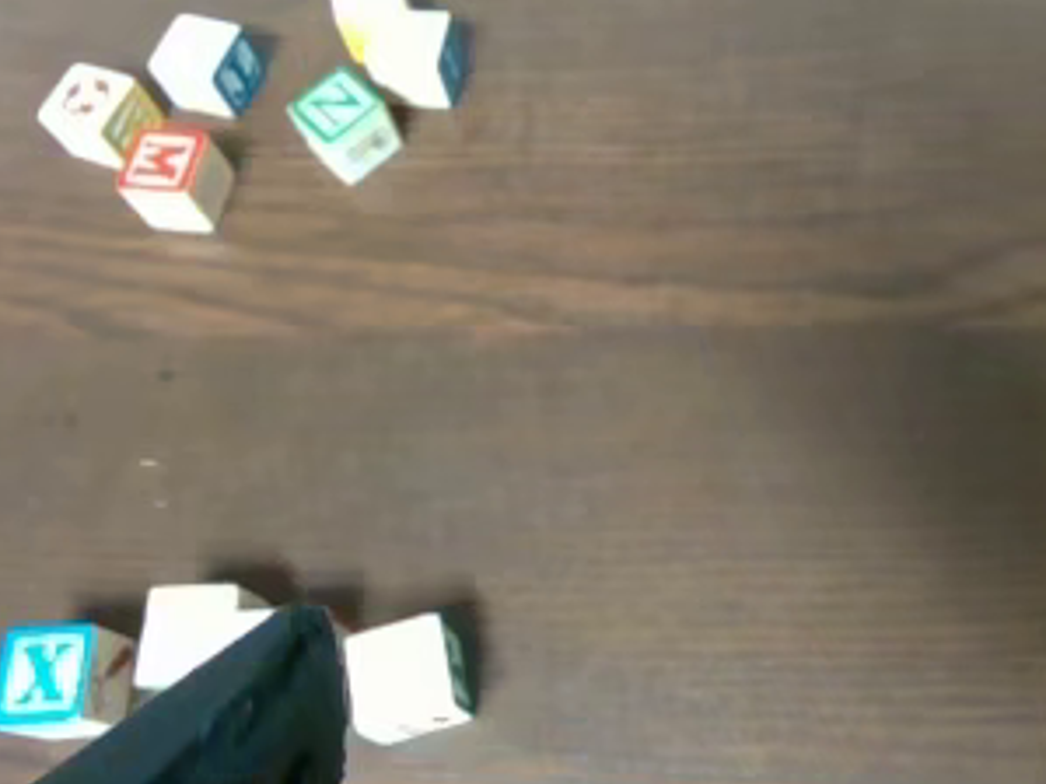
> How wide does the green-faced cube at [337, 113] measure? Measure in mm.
roughly 35 mm
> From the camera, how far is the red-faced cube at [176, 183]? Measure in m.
Its depth is about 0.447 m.
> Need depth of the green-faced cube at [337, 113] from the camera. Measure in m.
It's 0.458 m away.
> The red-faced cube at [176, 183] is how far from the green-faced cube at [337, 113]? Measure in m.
About 0.068 m apart.
